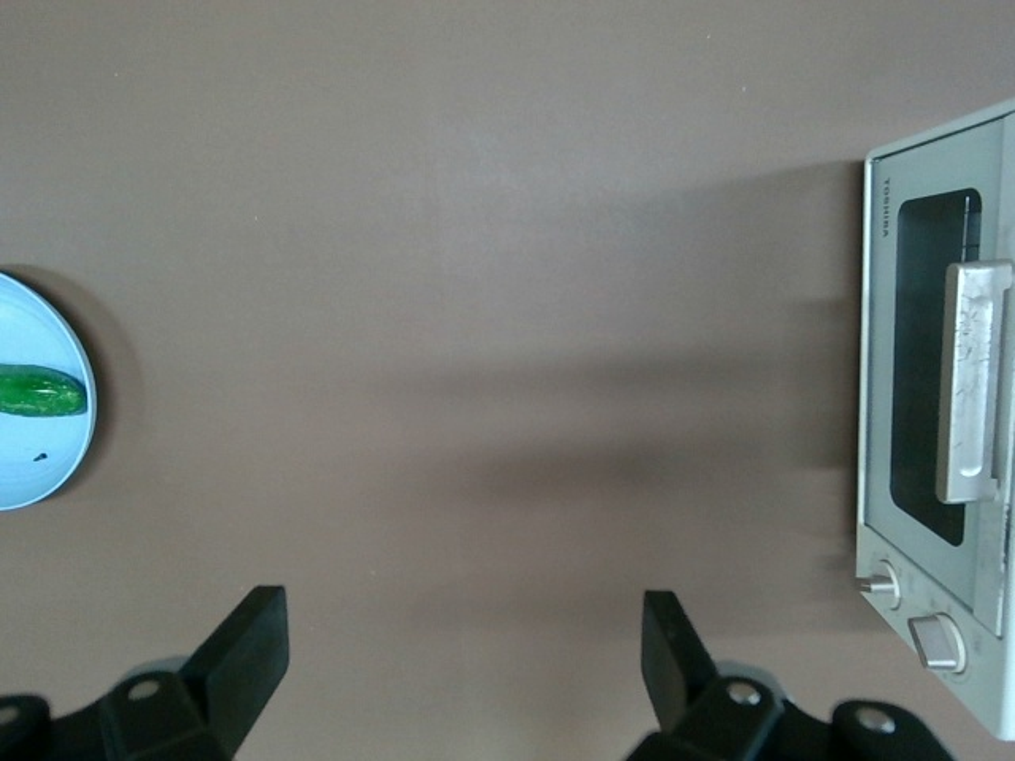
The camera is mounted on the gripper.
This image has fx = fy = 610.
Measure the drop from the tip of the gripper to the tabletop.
38.8 centimeters
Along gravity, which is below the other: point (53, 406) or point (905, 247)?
Point (53, 406)
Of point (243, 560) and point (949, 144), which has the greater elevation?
Point (949, 144)
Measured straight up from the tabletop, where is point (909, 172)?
8.6 centimeters
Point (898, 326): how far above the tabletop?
7.4 centimeters
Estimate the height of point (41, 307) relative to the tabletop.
2.1 centimeters
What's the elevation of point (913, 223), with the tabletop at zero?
9.2 centimeters
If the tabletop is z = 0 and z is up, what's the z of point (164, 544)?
0.0 centimeters
